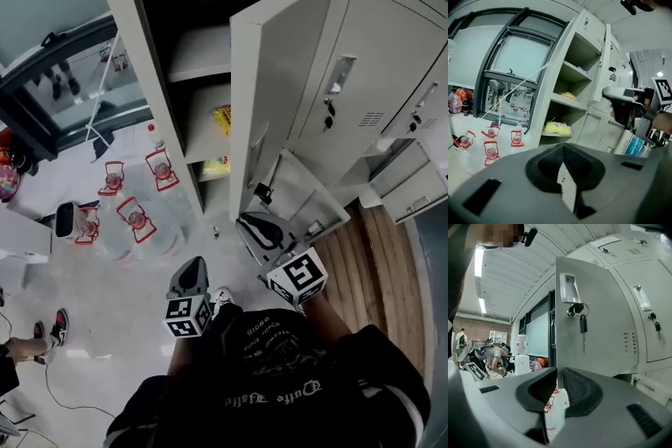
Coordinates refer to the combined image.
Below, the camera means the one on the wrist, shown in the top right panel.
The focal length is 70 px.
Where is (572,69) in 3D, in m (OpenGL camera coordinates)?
(0.077, 0.269, -0.367)

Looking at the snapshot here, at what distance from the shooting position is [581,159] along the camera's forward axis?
6.7 centimetres

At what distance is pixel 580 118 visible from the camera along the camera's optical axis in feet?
1.520

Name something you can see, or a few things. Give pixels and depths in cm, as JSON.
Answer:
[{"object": "open shelves", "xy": [566, 102], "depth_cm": 33.2}]

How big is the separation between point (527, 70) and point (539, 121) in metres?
0.912

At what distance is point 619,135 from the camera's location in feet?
0.894

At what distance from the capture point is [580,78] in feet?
1.518

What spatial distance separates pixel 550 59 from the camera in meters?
0.815

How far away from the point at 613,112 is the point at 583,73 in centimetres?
34.6

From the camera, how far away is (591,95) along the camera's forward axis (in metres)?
0.396

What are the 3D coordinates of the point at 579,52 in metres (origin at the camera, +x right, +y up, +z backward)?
(0.159, 0.487, -0.412)

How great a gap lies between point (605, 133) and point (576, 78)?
18.13 inches

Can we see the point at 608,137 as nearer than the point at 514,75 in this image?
Yes

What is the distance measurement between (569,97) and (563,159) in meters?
0.330

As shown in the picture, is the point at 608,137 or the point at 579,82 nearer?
the point at 608,137

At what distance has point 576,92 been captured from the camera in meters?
0.581

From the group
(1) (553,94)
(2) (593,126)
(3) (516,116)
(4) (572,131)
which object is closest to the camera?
(1) (553,94)

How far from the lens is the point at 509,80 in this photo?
29.04 inches
